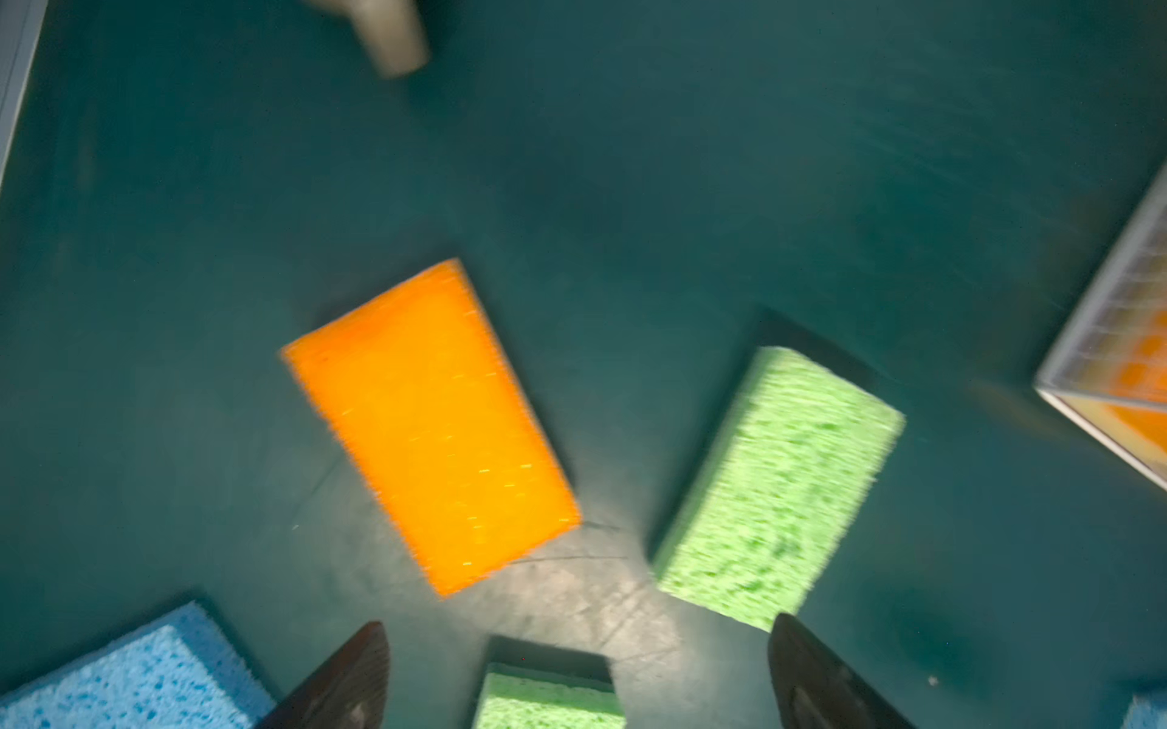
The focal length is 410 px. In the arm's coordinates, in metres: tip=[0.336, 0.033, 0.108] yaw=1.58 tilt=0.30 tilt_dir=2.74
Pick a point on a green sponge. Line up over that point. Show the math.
Green sponge: at (808, 434)
Going straight down, the gripper lands at: (548, 492)
Error right in the image ≈ 0.116 m
Error up in the image ≈ 0.019 m
Image right, in the arm's axes = (cos(yaw), sin(yaw)) = (cos(1.58), sin(1.58)) = (-0.009, 1.000)
Image up, in the arm's axes = (-sin(yaw), cos(yaw)) = (-1.000, -0.009)
Move = error right · image right + error up · image up = 0.116 · (-0.009, 1.000) + 0.019 · (-1.000, -0.009) = (-0.020, 0.116) m
New position = tip + move = (0.336, 0.033) + (-0.020, 0.116) = (0.316, 0.149) m
Distance to move = √((-0.020)² + 0.116²) = 0.118 m
Lined up to begin with (within 0.02 m)? 0.118 ≥ 0.02, so no
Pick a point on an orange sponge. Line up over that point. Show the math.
Orange sponge: at (403, 373)
Going straight down, the gripper lands at: (548, 492)
Error right in the image ≈ -0.055 m
Error up in the image ≈ 0.048 m
Image right, in the arm's axes = (cos(yaw), sin(yaw)) = (cos(1.58), sin(1.58)) = (-0.009, 1.000)
Image up, in the arm's axes = (-sin(yaw), cos(yaw)) = (-1.000, -0.009)
Move = error right · image right + error up · image up = -0.055 · (-0.009, 1.000) + 0.048 · (-1.000, -0.009) = (-0.048, -0.055) m
New position = tip + move = (0.336, 0.033) + (-0.048, -0.055) = (0.288, -0.022) m
Distance to move = √((-0.048)² + (-0.055)²) = 0.073 m
Lined up to begin with (within 0.02 m)? 0.073 ≥ 0.02, so no
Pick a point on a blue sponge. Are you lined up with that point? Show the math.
Blue sponge: at (168, 677)
Going straight down, the gripper lands at: (548, 492)
Error right in the image ≈ -0.161 m
Error up in the image ≈ -0.072 m
Image right, in the arm's axes = (cos(yaw), sin(yaw)) = (cos(1.58), sin(1.58)) = (-0.009, 1.000)
Image up, in the arm's axes = (-sin(yaw), cos(yaw)) = (-1.000, -0.009)
Move = error right · image right + error up · image up = -0.161 · (-0.009, 1.000) + (-0.072) · (-1.000, -0.009) = (0.073, -0.160) m
New position = tip + move = (0.336, 0.033) + (0.073, -0.160) = (0.409, -0.127) m
Distance to move = √(0.073² + (-0.160)²) = 0.176 m
Lined up (within 0.02 m)? 0.176 ≥ 0.02, so no
